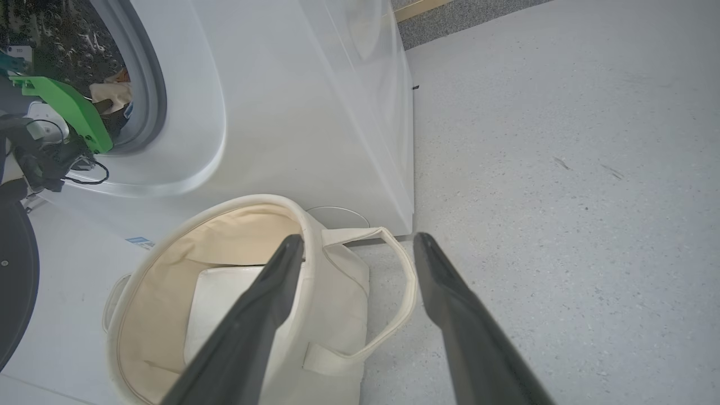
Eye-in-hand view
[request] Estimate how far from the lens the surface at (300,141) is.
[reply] About 0.294 m.
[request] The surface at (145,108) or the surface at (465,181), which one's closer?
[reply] The surface at (145,108), it seems.
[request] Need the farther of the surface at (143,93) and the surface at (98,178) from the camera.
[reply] The surface at (98,178) is farther.
